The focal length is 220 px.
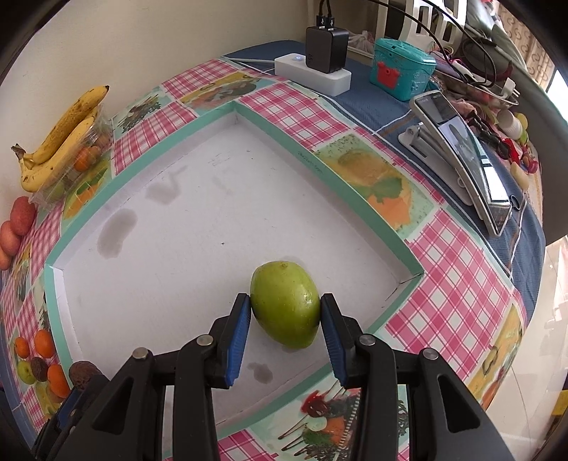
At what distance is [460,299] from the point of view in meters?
0.130

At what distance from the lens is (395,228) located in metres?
0.160

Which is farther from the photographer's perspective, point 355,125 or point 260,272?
point 355,125

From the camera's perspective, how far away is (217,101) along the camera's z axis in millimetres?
227

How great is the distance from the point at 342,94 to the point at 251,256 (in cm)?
24.5

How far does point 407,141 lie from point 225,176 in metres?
0.198

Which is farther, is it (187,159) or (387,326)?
(187,159)

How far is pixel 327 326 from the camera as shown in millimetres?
96

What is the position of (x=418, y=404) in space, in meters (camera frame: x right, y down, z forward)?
(0.046, 0.054, 0.048)

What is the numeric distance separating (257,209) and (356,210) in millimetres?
75

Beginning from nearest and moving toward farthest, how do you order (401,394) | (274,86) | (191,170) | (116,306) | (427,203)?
(401,394), (116,306), (427,203), (191,170), (274,86)

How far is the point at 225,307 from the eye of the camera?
0.467 ft

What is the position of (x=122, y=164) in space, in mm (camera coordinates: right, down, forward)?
(-200, -99, 203)

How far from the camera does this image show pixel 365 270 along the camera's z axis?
14.7 centimetres

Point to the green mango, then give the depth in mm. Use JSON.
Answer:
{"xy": [285, 303], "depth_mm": 105}

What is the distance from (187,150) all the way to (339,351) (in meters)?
0.221

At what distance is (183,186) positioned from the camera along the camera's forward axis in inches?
7.19

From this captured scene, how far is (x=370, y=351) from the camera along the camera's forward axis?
6.8 centimetres
